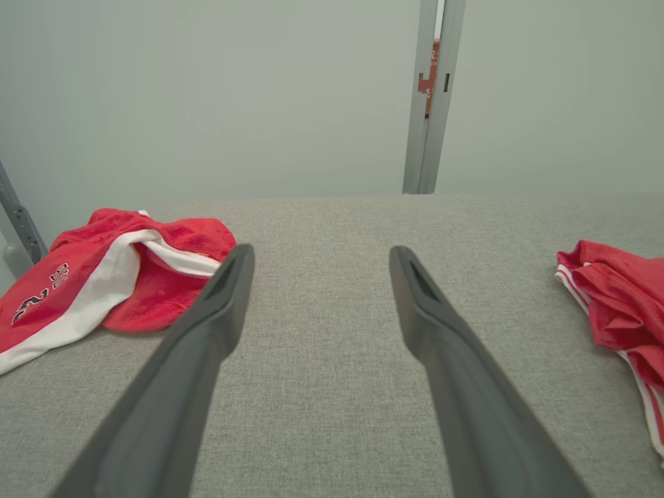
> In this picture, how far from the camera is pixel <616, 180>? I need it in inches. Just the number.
32.0
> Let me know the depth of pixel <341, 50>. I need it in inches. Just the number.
25.4
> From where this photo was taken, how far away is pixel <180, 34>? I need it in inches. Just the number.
24.2
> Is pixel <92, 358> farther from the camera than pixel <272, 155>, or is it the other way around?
pixel <272, 155>
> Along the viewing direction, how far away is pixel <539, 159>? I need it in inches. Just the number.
30.6
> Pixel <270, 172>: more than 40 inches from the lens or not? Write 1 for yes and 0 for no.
0
